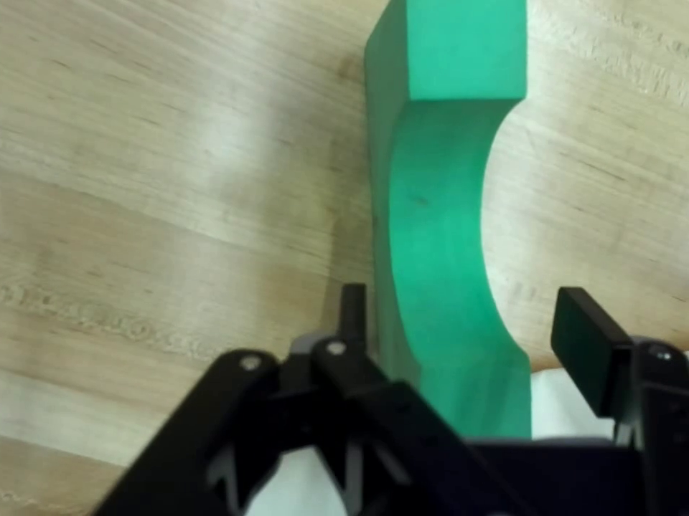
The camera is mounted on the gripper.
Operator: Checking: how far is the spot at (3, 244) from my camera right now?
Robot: 8.5in.
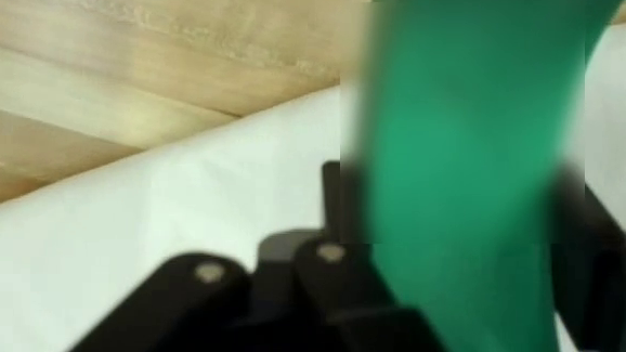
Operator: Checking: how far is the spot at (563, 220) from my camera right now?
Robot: 6.0in.
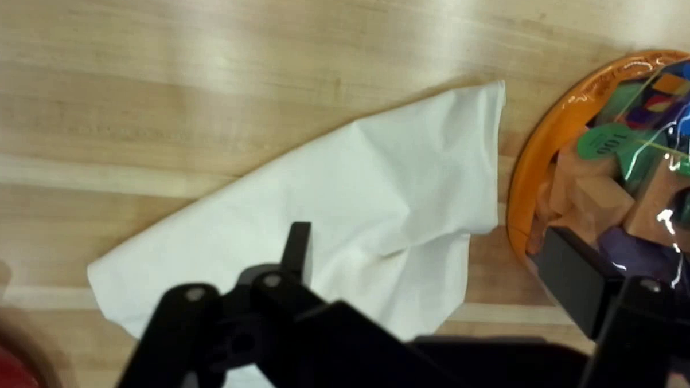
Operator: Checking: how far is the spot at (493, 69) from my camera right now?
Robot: 15.7in.
